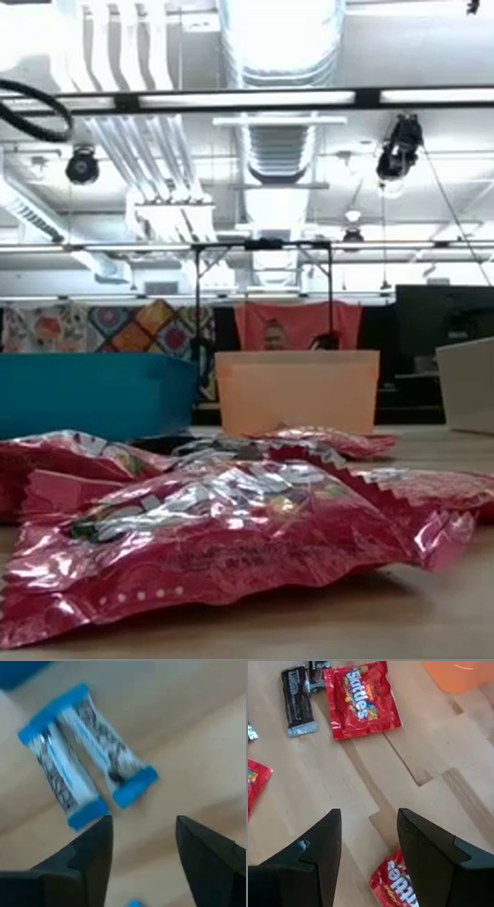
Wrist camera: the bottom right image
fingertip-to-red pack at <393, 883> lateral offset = 2 cm to the right
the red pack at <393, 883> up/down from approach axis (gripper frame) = 9 cm down
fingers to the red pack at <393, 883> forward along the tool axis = 5 cm
